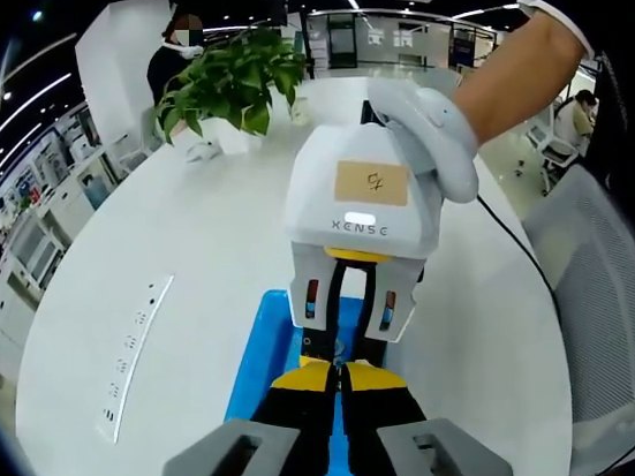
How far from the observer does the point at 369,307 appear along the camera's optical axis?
0.496 ft

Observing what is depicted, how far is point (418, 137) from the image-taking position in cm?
8.2

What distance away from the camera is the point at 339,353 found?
0.227 meters

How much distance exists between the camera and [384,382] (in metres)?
0.081

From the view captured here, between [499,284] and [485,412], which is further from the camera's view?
[499,284]

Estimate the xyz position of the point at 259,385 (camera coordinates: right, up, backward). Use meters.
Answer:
(-0.059, -0.142, -0.202)

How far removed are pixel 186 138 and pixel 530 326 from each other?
1.169 meters

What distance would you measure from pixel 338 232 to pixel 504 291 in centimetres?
29.3

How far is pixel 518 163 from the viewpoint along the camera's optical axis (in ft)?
5.998

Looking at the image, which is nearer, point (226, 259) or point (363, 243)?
point (363, 243)

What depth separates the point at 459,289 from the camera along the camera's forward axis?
0.854 ft

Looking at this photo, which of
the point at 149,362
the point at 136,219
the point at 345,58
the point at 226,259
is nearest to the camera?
the point at 149,362

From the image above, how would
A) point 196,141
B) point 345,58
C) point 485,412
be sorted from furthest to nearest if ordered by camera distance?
point 345,58 > point 196,141 > point 485,412

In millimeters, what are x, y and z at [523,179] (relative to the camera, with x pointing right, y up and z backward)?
(1898, 598, -1626)

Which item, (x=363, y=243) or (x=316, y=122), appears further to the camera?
(x=316, y=122)

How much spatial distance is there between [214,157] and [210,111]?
0.213 m

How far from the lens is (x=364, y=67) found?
196.55 inches

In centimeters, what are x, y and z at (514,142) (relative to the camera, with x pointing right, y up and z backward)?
(245.0, 128.6, -216.9)

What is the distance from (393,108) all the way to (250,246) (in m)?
0.311

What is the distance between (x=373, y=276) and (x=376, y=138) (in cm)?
8.8

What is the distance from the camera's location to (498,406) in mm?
152

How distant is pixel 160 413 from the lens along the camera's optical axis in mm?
187

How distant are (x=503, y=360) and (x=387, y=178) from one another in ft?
0.848
